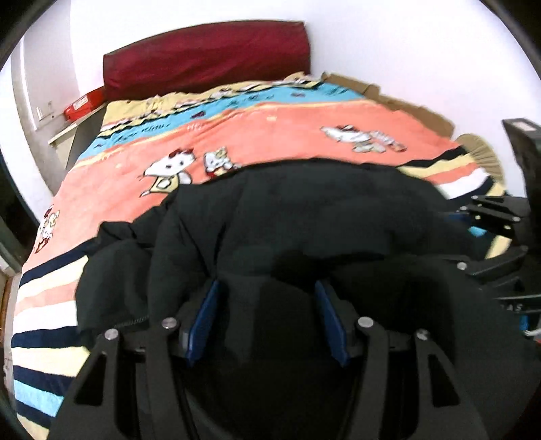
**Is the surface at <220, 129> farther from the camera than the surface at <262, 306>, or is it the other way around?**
My answer is the surface at <220, 129>.

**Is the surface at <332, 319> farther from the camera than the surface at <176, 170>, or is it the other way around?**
My answer is the surface at <176, 170>.

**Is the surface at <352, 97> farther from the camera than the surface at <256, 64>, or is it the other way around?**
My answer is the surface at <256, 64>.

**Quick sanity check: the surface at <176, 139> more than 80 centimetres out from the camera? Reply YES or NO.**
NO.

